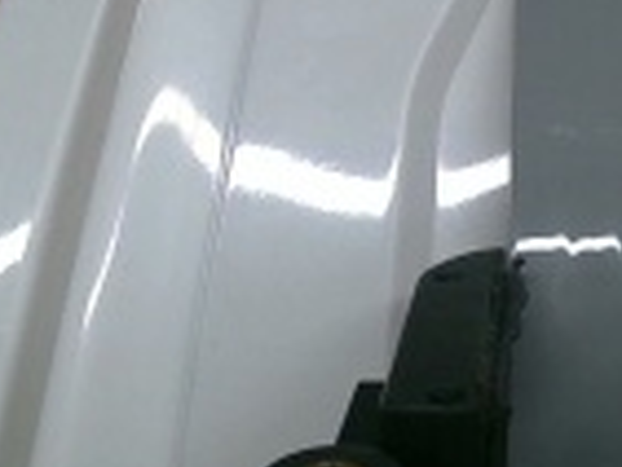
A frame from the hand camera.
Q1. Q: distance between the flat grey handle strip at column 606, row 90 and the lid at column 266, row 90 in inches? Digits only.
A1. 1.7

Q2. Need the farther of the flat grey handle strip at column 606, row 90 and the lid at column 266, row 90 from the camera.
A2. lid

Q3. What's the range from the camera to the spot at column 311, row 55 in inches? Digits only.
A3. 5.1

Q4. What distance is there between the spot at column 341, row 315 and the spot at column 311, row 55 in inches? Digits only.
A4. 1.5

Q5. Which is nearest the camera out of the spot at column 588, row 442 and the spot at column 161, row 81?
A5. spot at column 588, row 442

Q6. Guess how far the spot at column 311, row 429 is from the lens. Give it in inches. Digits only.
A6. 4.1

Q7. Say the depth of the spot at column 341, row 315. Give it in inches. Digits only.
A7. 4.2

